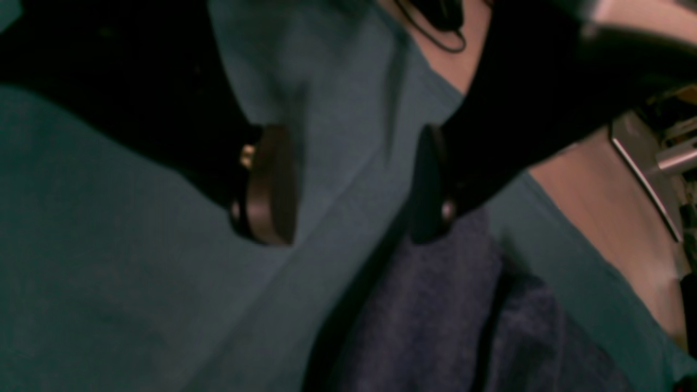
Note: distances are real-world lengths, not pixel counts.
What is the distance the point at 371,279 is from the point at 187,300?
83mm

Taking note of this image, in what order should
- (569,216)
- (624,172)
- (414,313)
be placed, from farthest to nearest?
(624,172), (569,216), (414,313)

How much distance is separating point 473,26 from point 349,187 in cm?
33.7

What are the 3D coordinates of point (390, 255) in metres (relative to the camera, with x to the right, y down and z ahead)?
(0.025, 0.036, 0.161)

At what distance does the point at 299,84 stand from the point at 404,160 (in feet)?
0.291

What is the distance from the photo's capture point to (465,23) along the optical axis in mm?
363

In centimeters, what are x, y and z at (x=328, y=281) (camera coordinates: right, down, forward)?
(-1.0, 4.3, 13.5)

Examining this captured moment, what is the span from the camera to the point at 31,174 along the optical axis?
9.6 cm

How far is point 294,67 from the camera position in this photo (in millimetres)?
180

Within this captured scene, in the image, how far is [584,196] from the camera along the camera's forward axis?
34.1cm

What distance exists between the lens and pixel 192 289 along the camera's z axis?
0.108 metres

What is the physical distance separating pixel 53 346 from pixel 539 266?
0.928ft

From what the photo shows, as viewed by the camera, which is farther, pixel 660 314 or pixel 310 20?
pixel 660 314

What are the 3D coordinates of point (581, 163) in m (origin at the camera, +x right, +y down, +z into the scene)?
(0.305, -0.041, 0.380)

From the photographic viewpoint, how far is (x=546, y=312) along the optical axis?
0.635 ft

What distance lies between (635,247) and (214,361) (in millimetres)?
487

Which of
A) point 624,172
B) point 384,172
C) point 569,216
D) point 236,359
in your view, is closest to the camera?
point 236,359

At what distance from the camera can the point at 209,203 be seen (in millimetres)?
122

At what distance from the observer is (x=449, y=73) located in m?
0.290

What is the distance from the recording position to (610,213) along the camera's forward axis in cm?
36.4

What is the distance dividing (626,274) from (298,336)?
38.2cm

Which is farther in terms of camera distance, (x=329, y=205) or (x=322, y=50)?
(x=322, y=50)

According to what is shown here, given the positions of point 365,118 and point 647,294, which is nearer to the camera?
point 365,118
